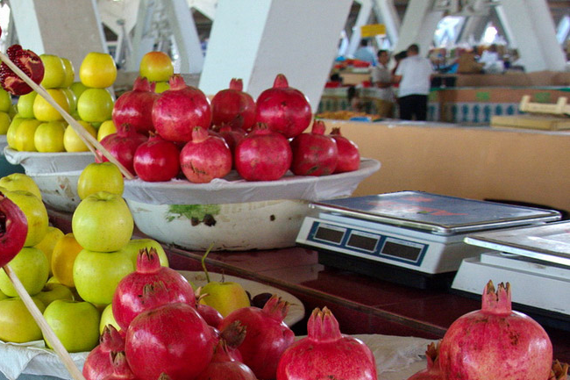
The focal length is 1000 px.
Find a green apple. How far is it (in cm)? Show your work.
Position in the image: (103, 222)
Edges: (71, 221), (133, 224)
Apparent size = √((133 − 71)² + (224 − 221)²) = 62 px
True size ≈ 7.2 cm
Depth = focal length × true size / apparent size = 1000 × 7.2 / 62 = 116.1 cm
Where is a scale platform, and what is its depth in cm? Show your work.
Position in the image: (407, 233)
Edges: (296, 241), (559, 218)
Apparent size = √((559 − 296)² + (241 − 218)²) = 264 px
True size ≈ 36.3 cm
Depth = focal length × true size / apparent size = 1000 × 36.3 / 264 = 137.5 cm
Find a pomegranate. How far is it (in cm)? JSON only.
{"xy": [496, 352], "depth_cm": 83.5}
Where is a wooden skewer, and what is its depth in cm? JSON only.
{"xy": [69, 363], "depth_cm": 88.3}
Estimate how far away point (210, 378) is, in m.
0.921
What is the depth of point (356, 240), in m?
1.400
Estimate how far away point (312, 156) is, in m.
1.579
